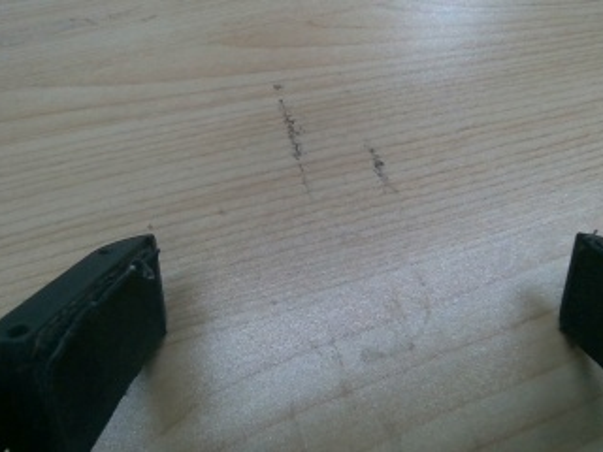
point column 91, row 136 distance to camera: 0.12m
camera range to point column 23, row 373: 0.05m
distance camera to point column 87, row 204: 0.11m
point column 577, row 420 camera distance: 0.08m
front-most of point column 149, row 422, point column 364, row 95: Point column 149, row 422
